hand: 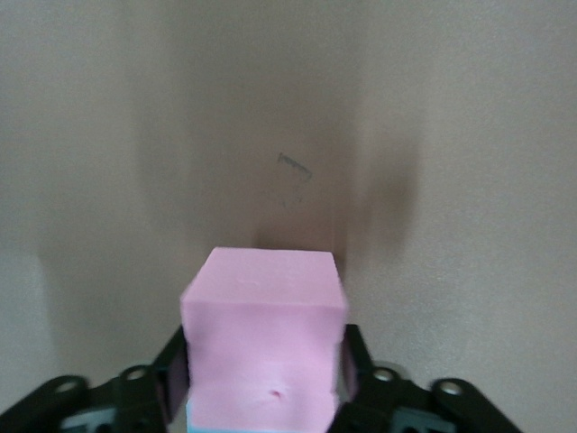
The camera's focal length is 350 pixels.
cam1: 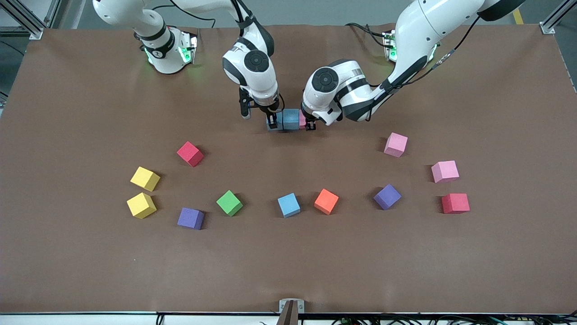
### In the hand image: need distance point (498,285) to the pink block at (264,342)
The distance is about 120 mm.

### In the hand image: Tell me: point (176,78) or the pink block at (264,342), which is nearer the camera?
Closer: the pink block at (264,342)

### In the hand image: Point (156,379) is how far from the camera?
Around 112 mm.

